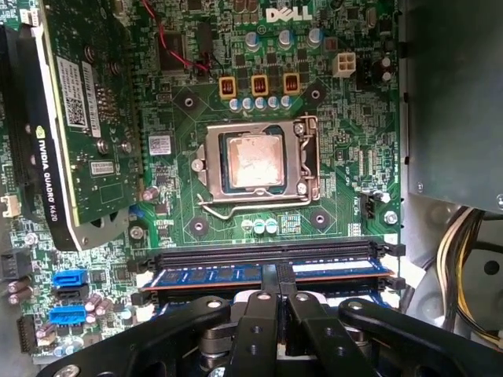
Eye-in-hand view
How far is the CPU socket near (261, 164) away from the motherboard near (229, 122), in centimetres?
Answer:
about 3.1 centimetres
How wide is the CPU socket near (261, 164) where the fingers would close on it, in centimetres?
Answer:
about 5.2 centimetres
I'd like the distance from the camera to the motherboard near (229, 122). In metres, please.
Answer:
about 0.183 metres
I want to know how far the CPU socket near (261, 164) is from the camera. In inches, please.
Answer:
about 7.2 inches
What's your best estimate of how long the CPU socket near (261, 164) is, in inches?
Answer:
about 2.9 inches
